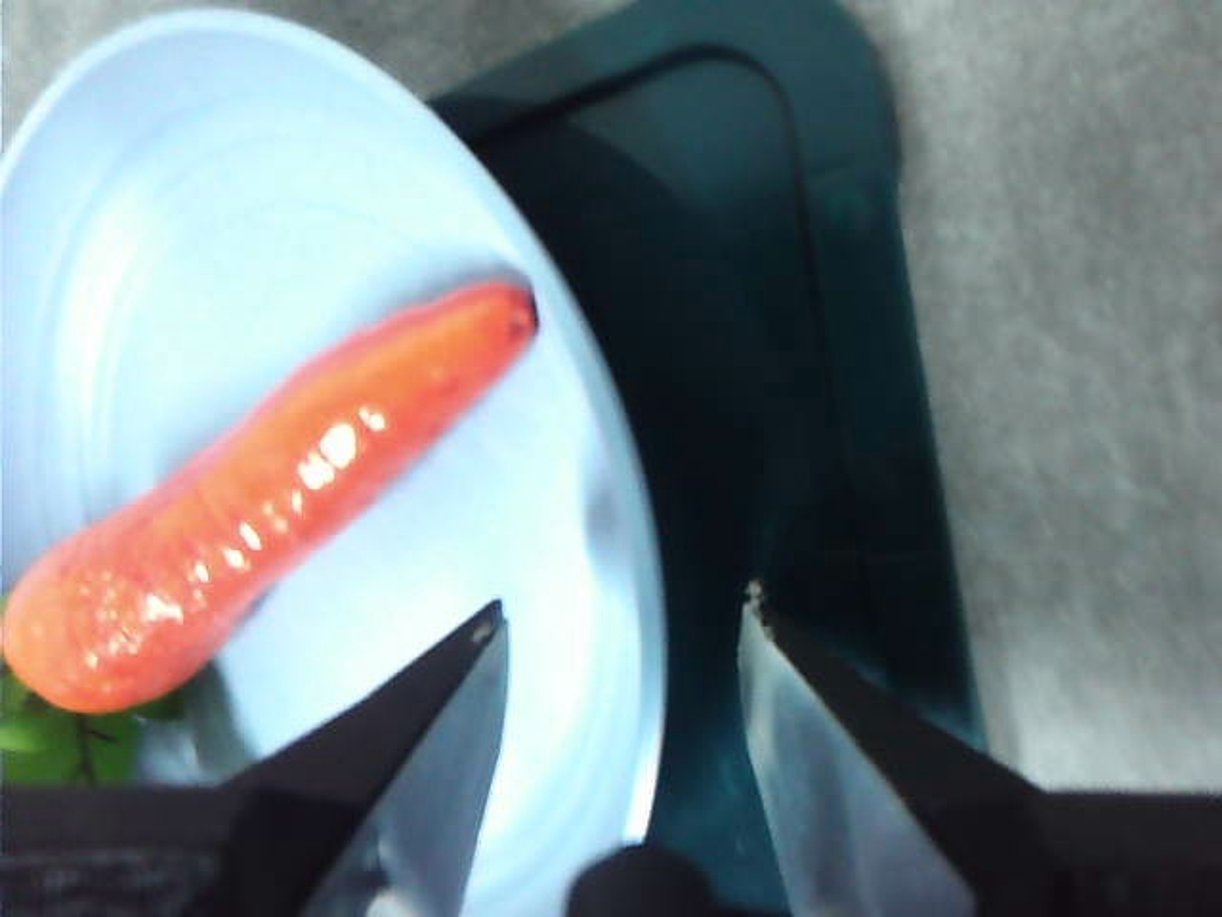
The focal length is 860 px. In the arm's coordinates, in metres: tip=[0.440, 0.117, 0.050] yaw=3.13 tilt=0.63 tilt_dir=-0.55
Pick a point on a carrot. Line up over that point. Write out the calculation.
Carrot: at (289, 488)
Spot straight below the gripper: (702, 628)
Offset right in the picture: about -0.063 m
Offset up in the picture: about 0.021 m
Picture right, in the arm's axes = (cos(yaw), sin(yaw)) = (cos(3.13), sin(3.13)) = (-1.000, 0.012)
Picture up, in the arm's axes = (-sin(yaw), cos(yaw)) = (-0.012, -1.000)
Move = offset right * picture right + offset up * picture up = -0.063 * (-1.000, 0.012) + 0.021 * (-0.012, -1.000) = (0.063, -0.022) m
Goal = tip + move = (0.440, 0.117) + (0.063, -0.022) = (0.503, 0.095) m
Distance to move = sqrt(0.063^2 + (-0.022)^2) = 0.067 m
Lined up before the move (within 0.02 m)? 0.067 >= 0.02, so no
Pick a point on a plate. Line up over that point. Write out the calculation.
Plate: at (231, 230)
Spot straight below the gripper: (702, 628)
Offset right in the picture: about -0.093 m
Offset up in the picture: about 0.069 m
Picture right, in the arm's axes = (cos(yaw), sin(yaw)) = (cos(3.13), sin(3.13)) = (-1.000, 0.012)
Picture up, in the arm's axes = (-sin(yaw), cos(yaw)) = (-0.012, -1.000)
Move = offset right * picture right + offset up * picture up = -0.093 * (-1.000, 0.012) + 0.069 * (-0.012, -1.000) = (0.092, -0.070) m
Goal = tip + move = (0.440, 0.117) + (0.092, -0.070) = (0.532, 0.047) m
Distance to move = sqrt(0.092^2 + (-0.070)^2) = 0.116 m
Lined up before the move (within 0.02 m)? 0.116 >= 0.02, so no
